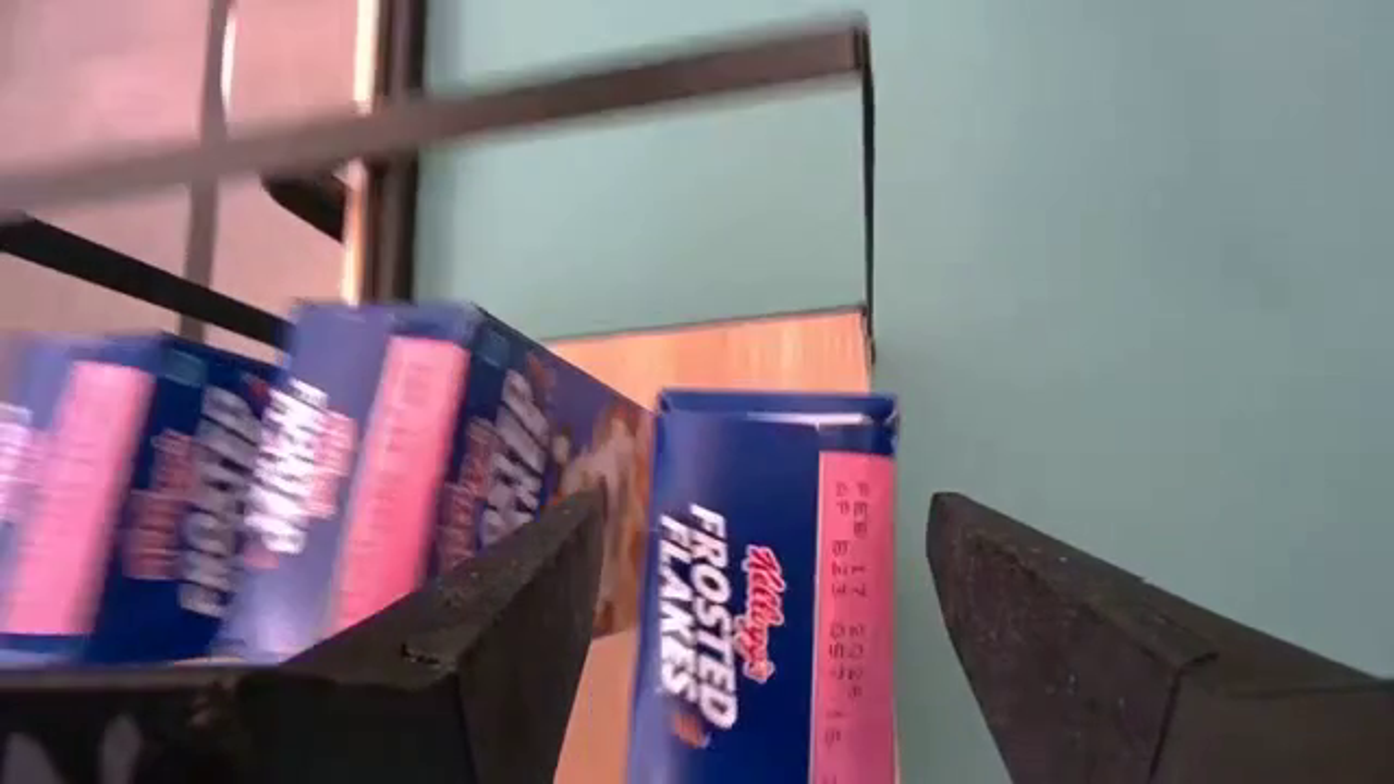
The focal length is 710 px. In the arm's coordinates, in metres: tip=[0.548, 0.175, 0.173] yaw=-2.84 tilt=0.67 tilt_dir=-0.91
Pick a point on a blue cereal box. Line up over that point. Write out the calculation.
Blue cereal box: at (767, 645)
Going straight down, the gripper lands at: (768, 521)
Gap right in the image ≈ -0.001 m
Gap up in the image ≈ -0.019 m
Image right, in the arm's axes = (cos(yaw), sin(yaw)) = (cos(-2.84), sin(-2.84)) = (-0.955, -0.297)
Image up, in the arm's axes = (-sin(yaw), cos(yaw)) = (0.297, -0.955)
Move = gap right * image right + gap up * image up = -0.001 * (-0.955, -0.297) + (-0.019) * (0.297, -0.955) = (-0.005, 0.018) m
Target = tip + move = (0.548, 0.175) + (-0.005, 0.018) = (0.543, 0.193) m
Length of the move = sqrt((-0.005)^2 + 0.018^2) = 0.019 m
Lined up before the move (within 0.02 m)? 0.019 < 0.02, so yes
